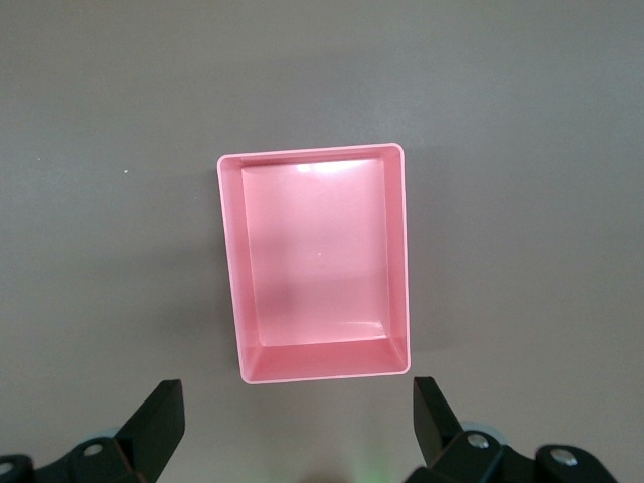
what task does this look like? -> The gripper seems to be positioned near the container, maybe to pick it up or place something in it, but the exact task isn't clear.
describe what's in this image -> An empty pink rectangular tray sits on a plain grey surface, with two black gripper fingers at the bottom edge of the frame.
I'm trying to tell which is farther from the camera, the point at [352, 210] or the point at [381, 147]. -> the point at [352, 210]
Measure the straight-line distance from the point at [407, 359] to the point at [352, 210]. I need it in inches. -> approximately 9.3 inches
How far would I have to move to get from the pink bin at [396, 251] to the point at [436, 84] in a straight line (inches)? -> approximately 10.0 inches
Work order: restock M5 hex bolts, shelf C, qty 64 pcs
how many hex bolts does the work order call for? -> The work order calls for 64 pcs of M5 hex bolts.
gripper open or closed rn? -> Open, fingers spread apart.
